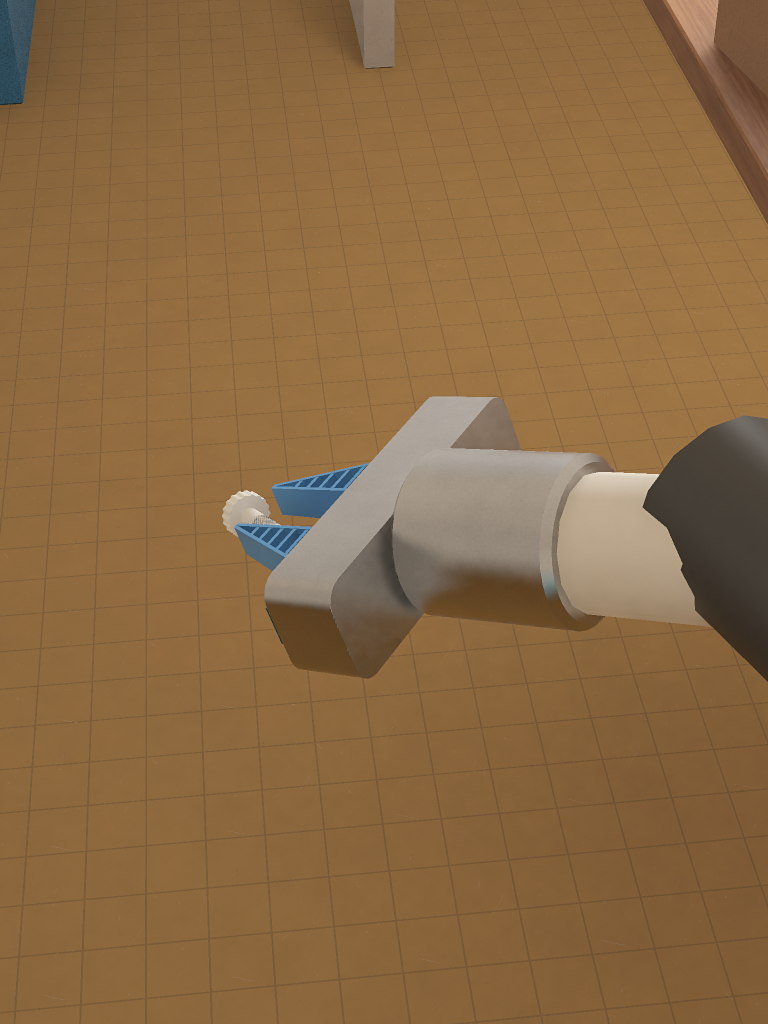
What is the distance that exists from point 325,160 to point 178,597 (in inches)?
38.74

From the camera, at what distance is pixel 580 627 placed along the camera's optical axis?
59.3 centimetres

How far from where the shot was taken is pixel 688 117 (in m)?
2.652

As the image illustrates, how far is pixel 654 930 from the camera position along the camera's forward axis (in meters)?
1.472

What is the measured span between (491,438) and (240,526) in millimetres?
106

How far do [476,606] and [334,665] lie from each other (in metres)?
0.055

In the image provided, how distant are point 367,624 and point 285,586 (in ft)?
0.107

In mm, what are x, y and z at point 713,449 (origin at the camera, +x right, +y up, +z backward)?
(107, 20, -547)

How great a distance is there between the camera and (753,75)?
124.7cm

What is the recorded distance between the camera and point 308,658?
0.610m

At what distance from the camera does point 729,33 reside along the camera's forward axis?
50.11 inches

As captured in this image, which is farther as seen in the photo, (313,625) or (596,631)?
(596,631)

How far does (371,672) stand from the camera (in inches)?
23.88

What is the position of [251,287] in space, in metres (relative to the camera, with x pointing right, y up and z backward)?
(-0.179, 0.304, -2.284)

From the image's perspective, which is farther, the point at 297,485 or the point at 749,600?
the point at 297,485

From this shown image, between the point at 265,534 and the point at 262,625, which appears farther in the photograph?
the point at 262,625

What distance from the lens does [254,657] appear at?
1.737 meters

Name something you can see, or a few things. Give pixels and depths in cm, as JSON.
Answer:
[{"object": "bolt", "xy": [246, 511], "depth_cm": 68.7}]
